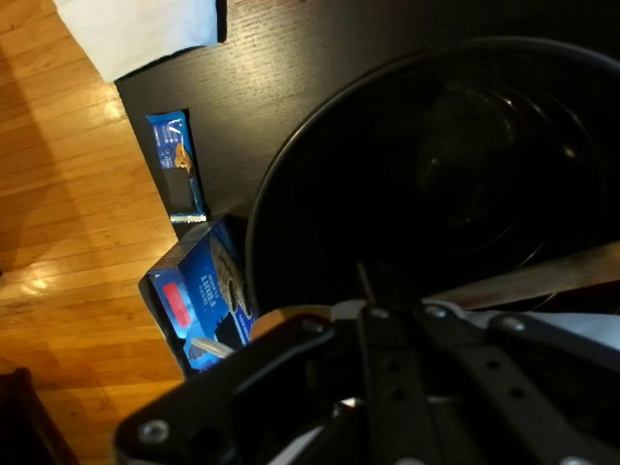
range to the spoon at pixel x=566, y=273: 26.5 centimetres.
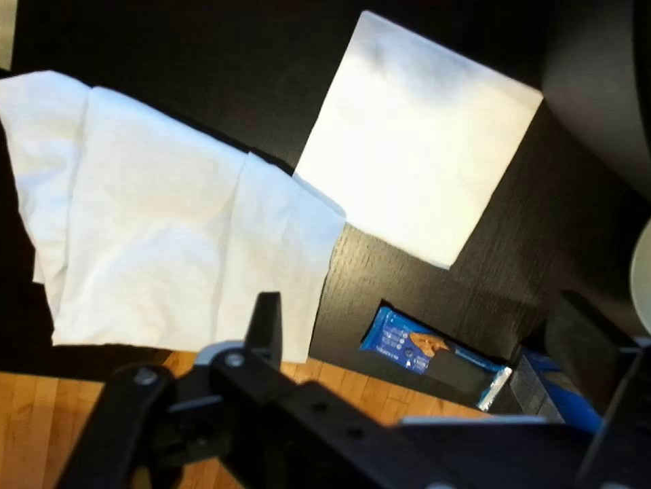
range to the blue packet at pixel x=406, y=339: 46.9 centimetres.
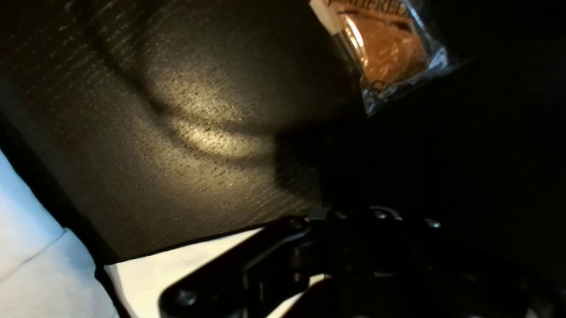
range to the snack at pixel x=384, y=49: 13.4 centimetres.
